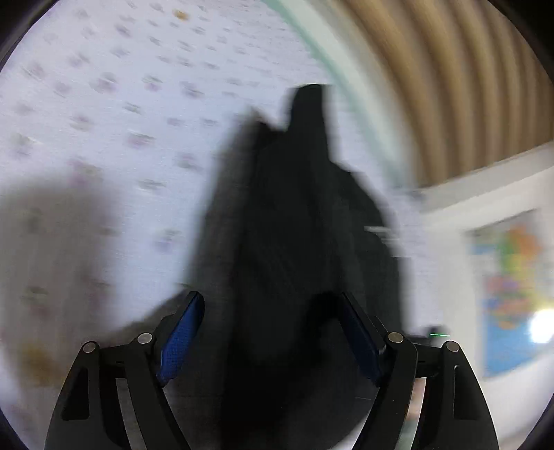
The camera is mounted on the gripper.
Input: How far back from the lens is the spot at pixel (x=453, y=265) in metres?
Output: 0.901 m.
Input: The spot at pixel (x=213, y=217) closer than 0.061 m to the lens? Yes or no?
Output: No.
Input: quick q: the spot at pixel (x=131, y=310) under 0.034 m from the cam? Yes or no?
Output: No.
Input: What's the spatial distance between the spot at pixel (x=207, y=274) and the spot at pixel (x=213, y=217) in metres?
Output: 0.035 m.
Input: Depth estimate for the spot at pixel (x=207, y=274), please. I need it in metres.
Output: 0.113 m.
Input: For the spot at pixel (x=133, y=162) and the spot at pixel (x=240, y=84), which is farther from the camera?
Output: The spot at pixel (x=240, y=84).
